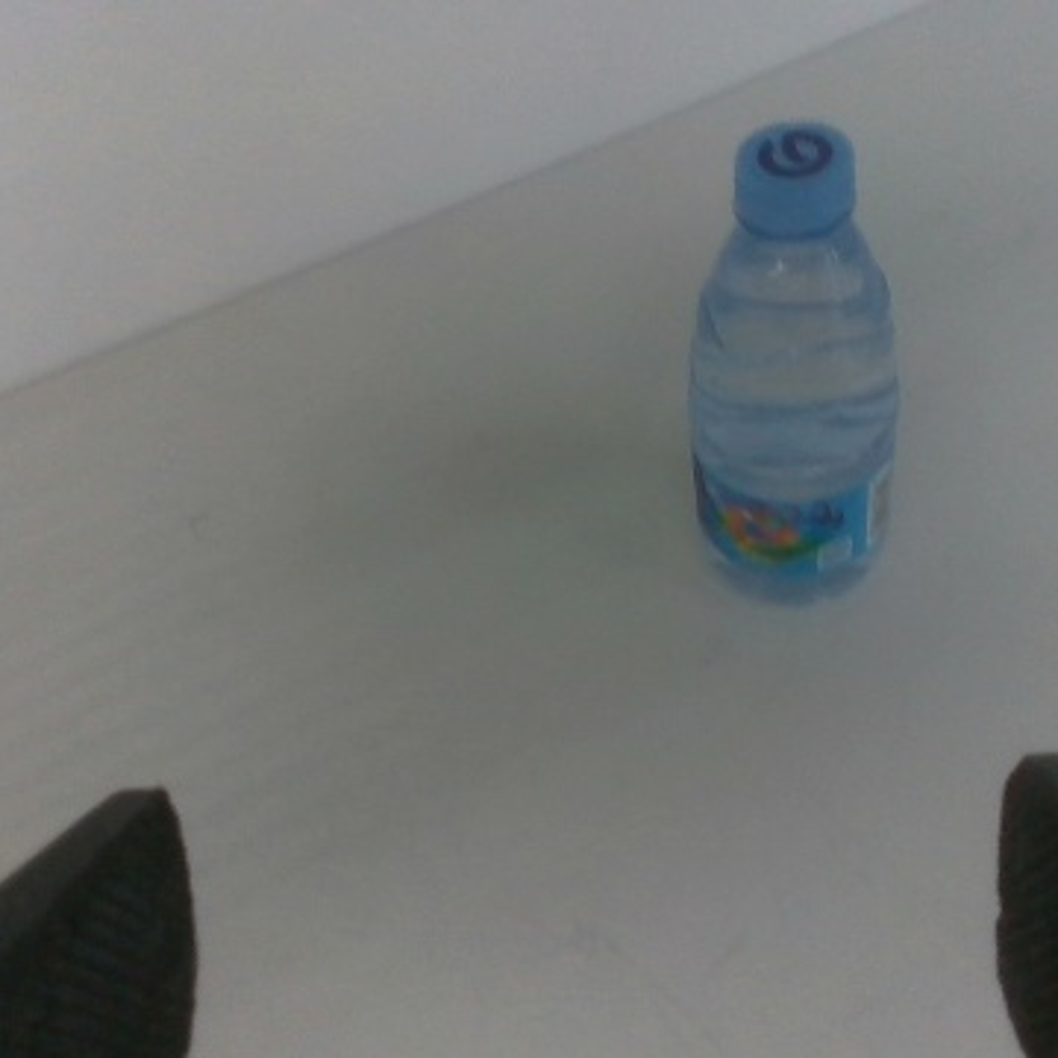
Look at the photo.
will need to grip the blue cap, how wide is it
3.1 centimetres

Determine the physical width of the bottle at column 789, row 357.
6.0 centimetres

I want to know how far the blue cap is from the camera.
35.6 centimetres

